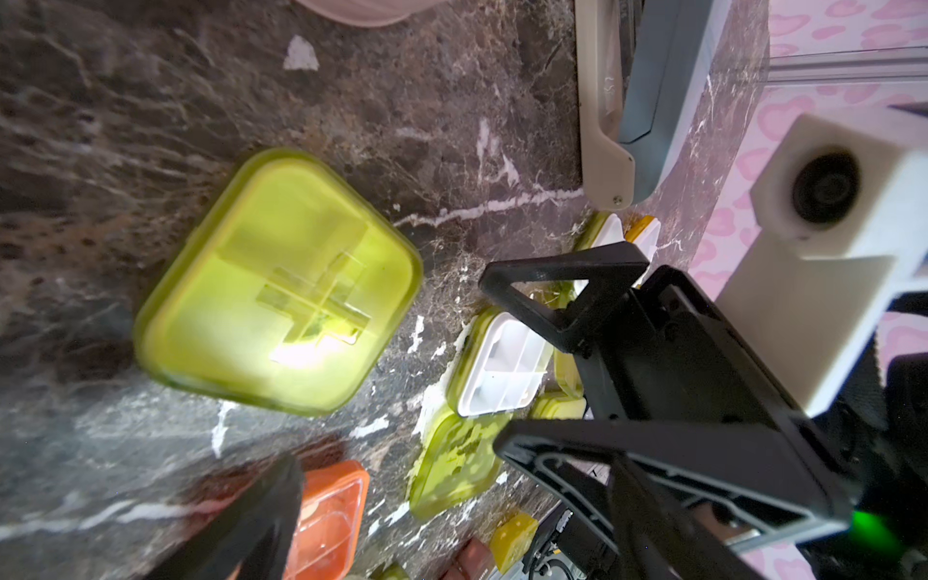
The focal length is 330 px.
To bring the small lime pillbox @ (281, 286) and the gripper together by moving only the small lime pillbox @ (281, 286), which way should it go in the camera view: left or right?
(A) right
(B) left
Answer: A
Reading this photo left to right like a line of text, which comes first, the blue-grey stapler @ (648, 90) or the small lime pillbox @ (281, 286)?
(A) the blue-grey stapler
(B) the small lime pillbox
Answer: B
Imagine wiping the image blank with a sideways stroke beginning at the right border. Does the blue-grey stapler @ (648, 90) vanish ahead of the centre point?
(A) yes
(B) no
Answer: A
